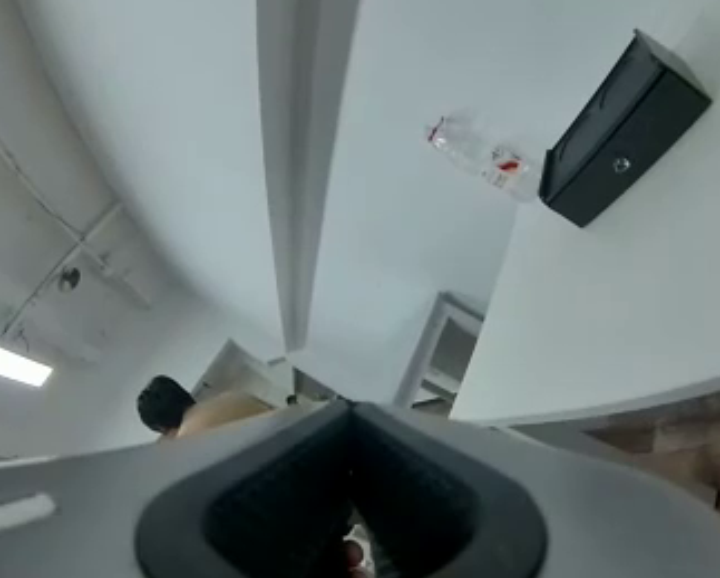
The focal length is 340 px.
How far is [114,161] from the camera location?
1.679 metres

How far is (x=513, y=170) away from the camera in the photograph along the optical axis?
0.671 metres

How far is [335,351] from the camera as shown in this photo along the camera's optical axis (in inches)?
107.85

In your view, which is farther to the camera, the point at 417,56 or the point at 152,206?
the point at 152,206

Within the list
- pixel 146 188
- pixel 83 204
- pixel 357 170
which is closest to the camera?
pixel 357 170

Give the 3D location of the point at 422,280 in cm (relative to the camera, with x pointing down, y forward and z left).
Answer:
(-3.3, 131.9, -24.6)

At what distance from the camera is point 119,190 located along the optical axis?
6.884 feet

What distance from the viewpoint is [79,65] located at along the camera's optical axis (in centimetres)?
103.0

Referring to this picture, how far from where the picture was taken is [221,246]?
5.745ft

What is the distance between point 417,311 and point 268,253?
0.726 metres

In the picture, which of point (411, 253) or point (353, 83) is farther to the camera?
point (411, 253)

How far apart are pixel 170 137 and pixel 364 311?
1.250m

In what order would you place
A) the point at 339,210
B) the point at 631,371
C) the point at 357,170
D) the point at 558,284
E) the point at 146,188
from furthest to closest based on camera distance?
the point at 146,188
the point at 339,210
the point at 357,170
the point at 558,284
the point at 631,371

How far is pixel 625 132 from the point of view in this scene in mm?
294

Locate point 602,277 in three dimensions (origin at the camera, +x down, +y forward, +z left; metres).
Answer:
(-0.006, 0.342, -0.279)

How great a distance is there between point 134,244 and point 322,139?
256.2cm

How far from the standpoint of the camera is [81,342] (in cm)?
280.3

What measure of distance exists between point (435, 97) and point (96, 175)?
2.462 m

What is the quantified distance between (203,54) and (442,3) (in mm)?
608

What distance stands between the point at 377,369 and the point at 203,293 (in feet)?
5.842

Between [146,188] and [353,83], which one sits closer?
[353,83]

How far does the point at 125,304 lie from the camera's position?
122.70 inches

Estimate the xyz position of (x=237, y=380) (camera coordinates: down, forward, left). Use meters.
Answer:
(1.484, 5.179, 1.931)
